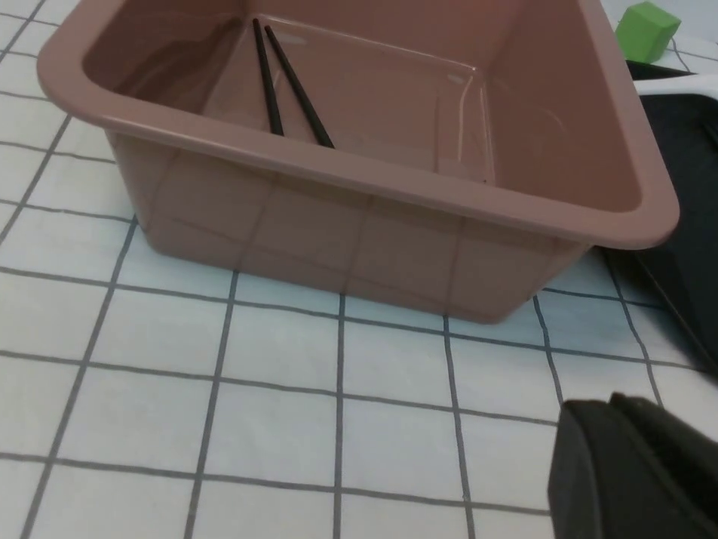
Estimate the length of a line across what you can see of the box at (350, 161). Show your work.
Actual size ~ 20.8 cm
Endpoints: (118, 161), (664, 161)
Size in pixels = 664 - 118 = 546 px
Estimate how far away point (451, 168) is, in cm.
39.4
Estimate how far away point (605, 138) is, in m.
0.294
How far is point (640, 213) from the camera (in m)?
0.239
